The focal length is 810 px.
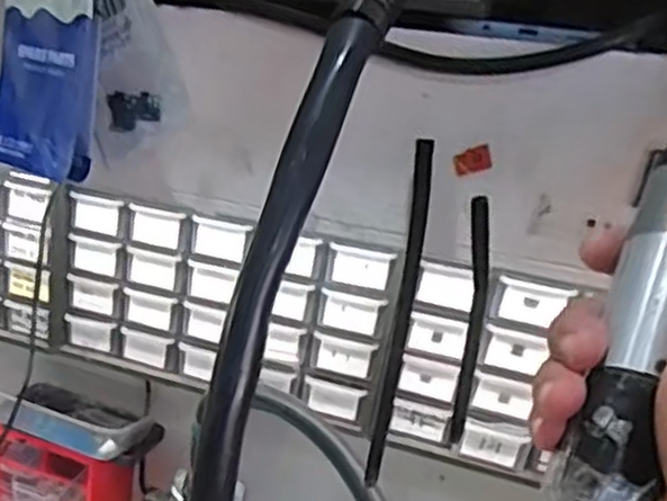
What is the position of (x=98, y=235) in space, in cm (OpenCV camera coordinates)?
(-19.7, -1.3, 66.9)

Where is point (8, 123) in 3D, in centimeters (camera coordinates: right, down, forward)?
(-17.5, -6.9, 43.1)

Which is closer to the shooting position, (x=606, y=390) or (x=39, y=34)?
(x=606, y=390)

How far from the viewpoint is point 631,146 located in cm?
38.0

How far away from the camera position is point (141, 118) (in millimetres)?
414

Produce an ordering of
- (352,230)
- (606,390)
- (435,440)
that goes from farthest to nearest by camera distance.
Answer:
(435,440), (352,230), (606,390)

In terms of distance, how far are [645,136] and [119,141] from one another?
9.60 inches

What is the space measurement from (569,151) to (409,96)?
0.237 ft

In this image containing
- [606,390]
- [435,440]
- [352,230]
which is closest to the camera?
[606,390]

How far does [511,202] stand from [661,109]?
0.07 metres

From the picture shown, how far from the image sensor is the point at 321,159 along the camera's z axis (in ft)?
0.96

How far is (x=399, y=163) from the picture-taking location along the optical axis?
404 millimetres

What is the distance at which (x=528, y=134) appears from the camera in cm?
39.3

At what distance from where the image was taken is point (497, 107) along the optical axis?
39.4cm

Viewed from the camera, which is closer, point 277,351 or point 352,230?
point 352,230

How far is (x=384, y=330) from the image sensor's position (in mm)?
622

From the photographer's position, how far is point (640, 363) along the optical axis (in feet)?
1.00

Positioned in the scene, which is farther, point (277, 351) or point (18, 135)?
point (277, 351)

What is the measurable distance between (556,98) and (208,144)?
162 mm

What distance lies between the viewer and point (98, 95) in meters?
0.41

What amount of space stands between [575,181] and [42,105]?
258 mm

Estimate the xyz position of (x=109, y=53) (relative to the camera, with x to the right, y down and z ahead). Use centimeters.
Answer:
(-11.1, -9.6, 40.6)

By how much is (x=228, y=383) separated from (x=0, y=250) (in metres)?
0.49
